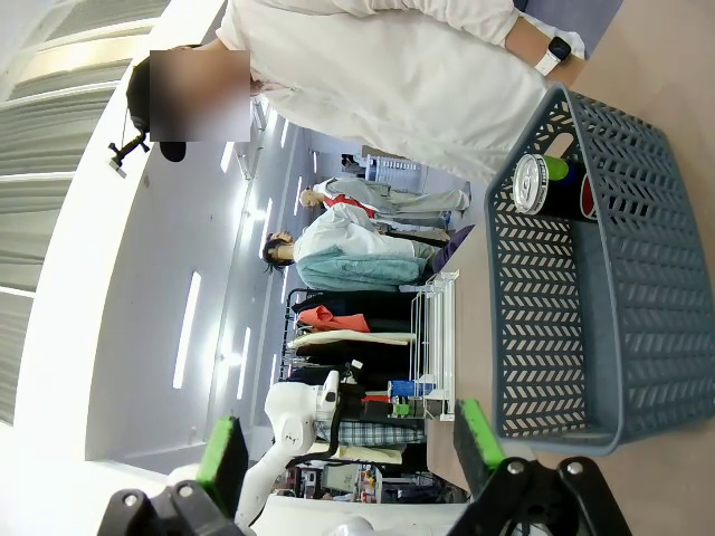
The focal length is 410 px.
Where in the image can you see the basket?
(626, 280)

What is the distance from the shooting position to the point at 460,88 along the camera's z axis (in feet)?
2.093
